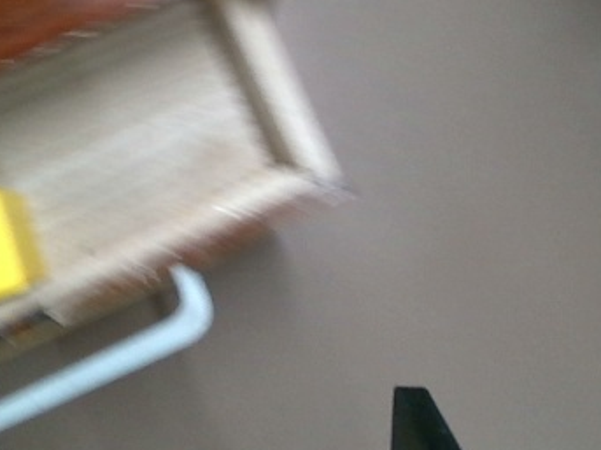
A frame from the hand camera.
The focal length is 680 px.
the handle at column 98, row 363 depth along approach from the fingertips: 6.2 inches
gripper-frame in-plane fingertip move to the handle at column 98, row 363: 2.3 inches to the left, 2.3 inches down
